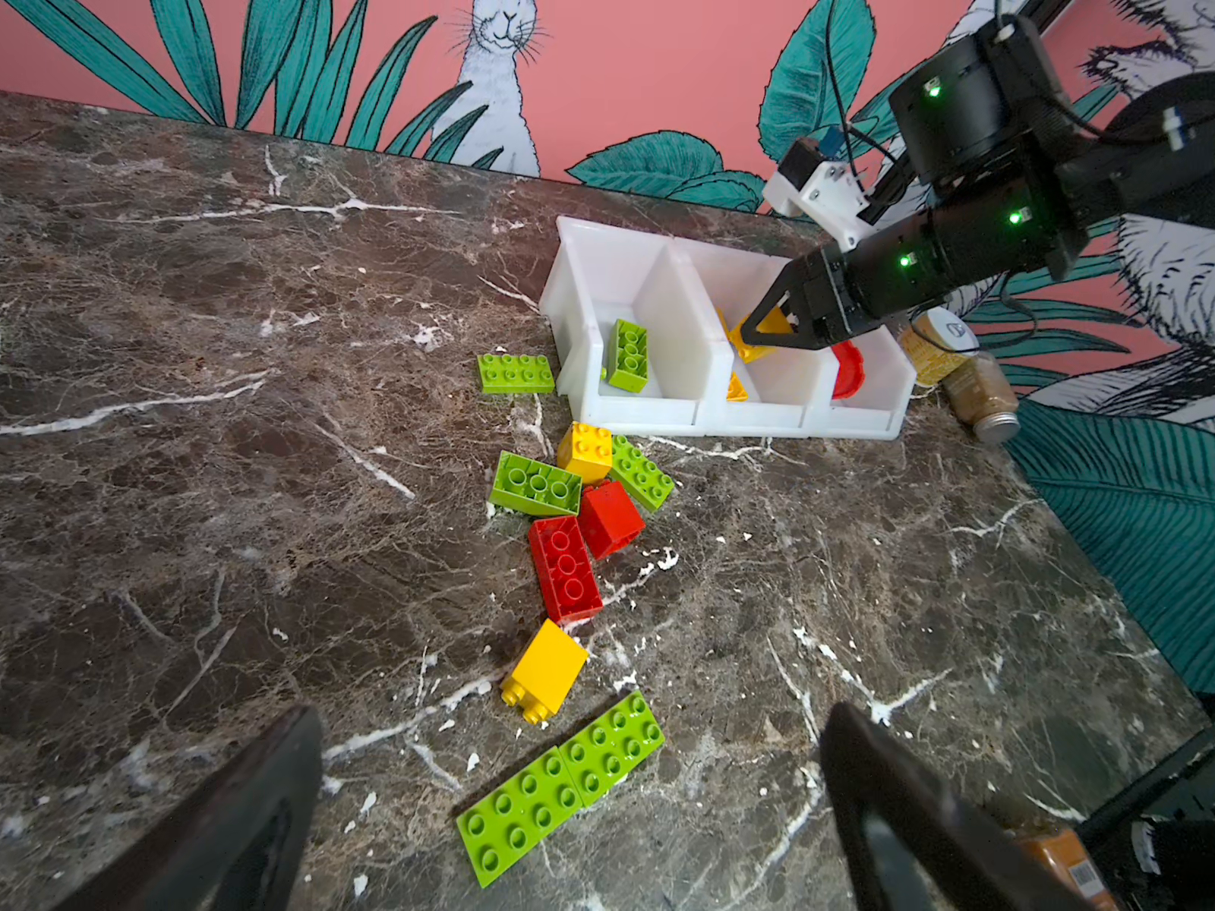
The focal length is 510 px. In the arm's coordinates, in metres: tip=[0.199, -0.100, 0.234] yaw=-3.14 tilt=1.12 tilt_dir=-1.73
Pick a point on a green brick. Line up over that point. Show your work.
Green brick: at (522, 811)
Spot straight below the gripper: (417, 803)
Gap right in the image ≈ 0.054 m
Gap up in the image ≈ -0.003 m
Image right, in the arm's axes = (cos(yaw), sin(yaw)) = (cos(-3.14), sin(-3.14)) = (-1.000, -0.002)
Image up, in the arm's axes = (-sin(yaw), cos(yaw)) = (0.002, -1.000)
Move = gap right × image right + gap up × image up = 0.054 × (-1.000, -0.002) + (-0.003) × (0.002, -1.000) = (-0.054, 0.003) m
New position = tip + move = (0.199, -0.100) + (-0.054, 0.003) = (0.145, -0.097) m
Distance to move = √((-0.054)² + 0.003²) = 0.054 m
Lined up to begin with (within 0.02 m)? 0.054 ≥ 0.02, so no
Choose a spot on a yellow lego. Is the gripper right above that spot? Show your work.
Yellow lego: at (538, 685)
Spot straight below the gripper: (417, 803)
Gap right in the image ≈ 0.054 m
Gap up in the image ≈ 0.052 m
Image right, in the arm's axes = (cos(yaw), sin(yaw)) = (cos(-3.14), sin(-3.14)) = (-1.000, -0.002)
Image up, in the arm's axes = (-sin(yaw), cos(yaw)) = (0.002, -1.000)
Move = gap right × image right + gap up × image up = 0.054 × (-1.000, -0.002) + 0.052 × (0.002, -1.000) = (-0.054, -0.052) m
New position = tip + move = (0.199, -0.100) + (-0.054, -0.052) = (0.145, -0.152) m
Distance to move = √((-0.054)² + (-0.052)²) = 0.075 m
Lined up (within 0.02 m)? 0.075 ≥ 0.02, so no
